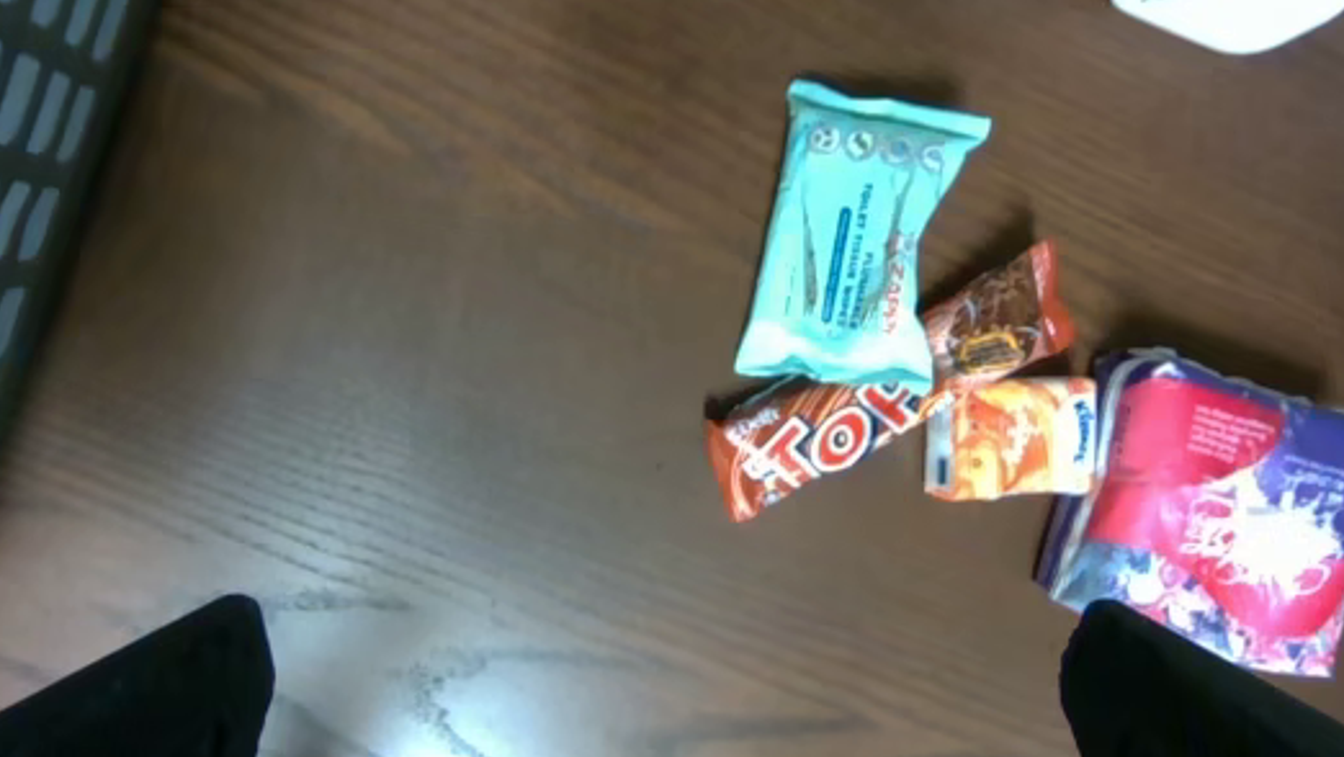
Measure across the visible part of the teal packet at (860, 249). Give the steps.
Physical size: about 12.1 cm
Edge pixels: (834, 382), (890, 102)
Apparent size = sqrt((890 - 834)^2 + (382 - 102)^2) = 286 px
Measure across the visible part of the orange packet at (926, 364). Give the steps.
Physical size: about 17.0 cm
Edge pixels: (716, 477), (1057, 295)
Apparent size = sqrt((1057 - 716)^2 + (477 - 295)^2) = 387 px
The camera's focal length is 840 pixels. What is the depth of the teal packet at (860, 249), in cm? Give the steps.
Depth = focal length * physical size / apparent size = 840 * 12.1 / 286 = 35.5 cm
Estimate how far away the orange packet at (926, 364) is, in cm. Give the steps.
Depth = focal length * physical size / apparent size = 840 * 17.0 / 387 = 36.9 cm
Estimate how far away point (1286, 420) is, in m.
0.363
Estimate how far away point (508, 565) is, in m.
0.367
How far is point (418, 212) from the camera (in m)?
0.351
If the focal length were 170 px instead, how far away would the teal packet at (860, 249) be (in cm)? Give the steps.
Depth = focal length * physical size / apparent size = 170 * 12.1 / 286 = 7.2 cm
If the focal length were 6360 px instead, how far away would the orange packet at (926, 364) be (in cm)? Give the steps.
Depth = focal length * physical size / apparent size = 6360 * 17.0 / 387 = 279.4 cm
